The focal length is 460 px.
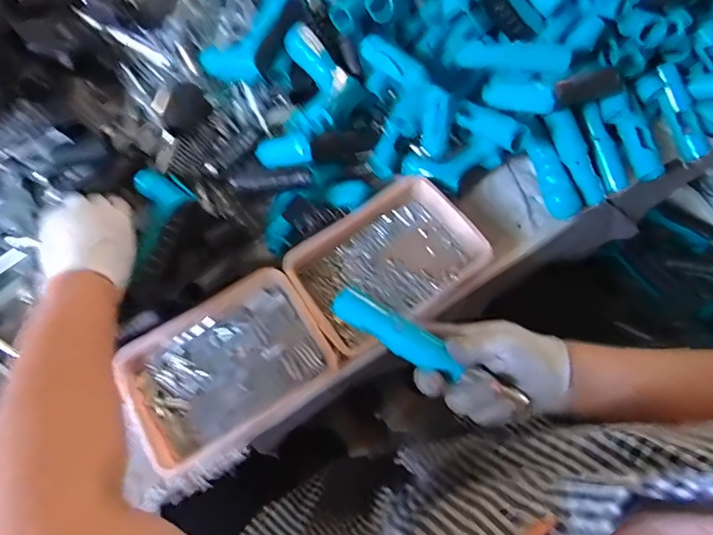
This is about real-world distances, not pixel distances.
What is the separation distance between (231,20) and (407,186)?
0.333 meters

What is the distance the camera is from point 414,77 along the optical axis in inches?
20.90

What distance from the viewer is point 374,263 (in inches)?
21.42

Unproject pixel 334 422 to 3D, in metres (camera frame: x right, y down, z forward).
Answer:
(-0.042, 0.295, 0.872)

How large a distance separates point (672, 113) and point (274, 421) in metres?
0.611

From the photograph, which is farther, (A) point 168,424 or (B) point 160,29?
(B) point 160,29

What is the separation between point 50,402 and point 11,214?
305 mm

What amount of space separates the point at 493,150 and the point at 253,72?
31.7 cm

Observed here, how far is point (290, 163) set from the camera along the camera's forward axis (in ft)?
1.739

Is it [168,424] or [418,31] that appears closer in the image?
[168,424]

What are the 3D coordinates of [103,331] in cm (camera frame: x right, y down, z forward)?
(-22.0, 5.6, 39.8)

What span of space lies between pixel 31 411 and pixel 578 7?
65.1cm

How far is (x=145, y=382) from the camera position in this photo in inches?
18.94

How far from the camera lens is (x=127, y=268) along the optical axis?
1.508ft

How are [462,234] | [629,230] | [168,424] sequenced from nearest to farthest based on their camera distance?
[168,424] < [462,234] < [629,230]

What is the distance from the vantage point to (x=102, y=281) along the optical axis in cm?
42.4

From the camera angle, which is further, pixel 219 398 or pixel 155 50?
pixel 155 50

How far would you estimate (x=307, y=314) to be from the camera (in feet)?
1.658

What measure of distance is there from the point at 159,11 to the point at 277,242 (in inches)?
12.60

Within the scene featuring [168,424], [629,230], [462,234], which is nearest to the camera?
[168,424]

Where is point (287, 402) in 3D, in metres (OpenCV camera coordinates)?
(-0.074, 0.145, 0.490)

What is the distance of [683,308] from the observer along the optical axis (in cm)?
79.5

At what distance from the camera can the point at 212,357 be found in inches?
19.81
